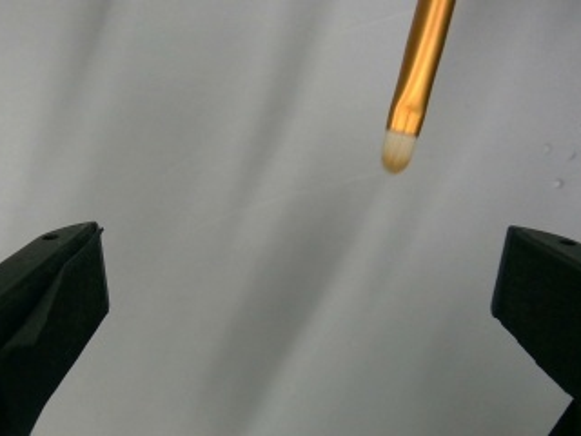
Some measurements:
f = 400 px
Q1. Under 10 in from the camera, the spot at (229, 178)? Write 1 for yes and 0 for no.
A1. 1

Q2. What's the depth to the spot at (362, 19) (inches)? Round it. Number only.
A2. 6

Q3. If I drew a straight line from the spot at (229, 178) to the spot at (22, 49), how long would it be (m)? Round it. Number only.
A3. 0.10

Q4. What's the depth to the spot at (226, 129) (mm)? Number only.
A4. 165

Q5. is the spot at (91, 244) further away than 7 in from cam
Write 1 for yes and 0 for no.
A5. 0

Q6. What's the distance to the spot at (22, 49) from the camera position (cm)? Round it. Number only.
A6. 16

